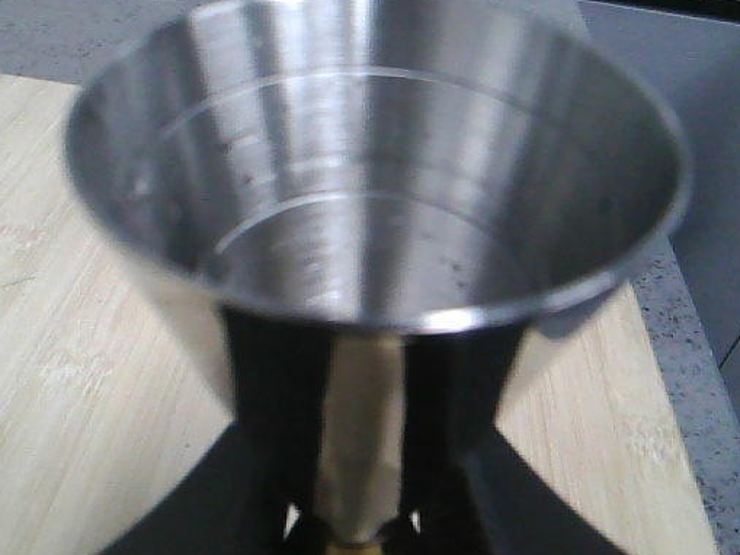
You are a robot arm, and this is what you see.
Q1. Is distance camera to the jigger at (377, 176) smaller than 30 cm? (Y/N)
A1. Y

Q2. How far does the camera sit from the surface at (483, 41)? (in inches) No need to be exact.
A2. about 4 in

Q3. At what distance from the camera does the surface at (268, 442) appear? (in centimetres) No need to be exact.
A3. about 7 cm

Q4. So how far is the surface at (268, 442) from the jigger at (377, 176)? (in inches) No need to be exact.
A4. about 2 in

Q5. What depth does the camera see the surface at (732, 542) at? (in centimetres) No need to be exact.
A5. about 21 cm

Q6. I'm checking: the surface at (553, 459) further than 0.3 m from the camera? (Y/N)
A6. N

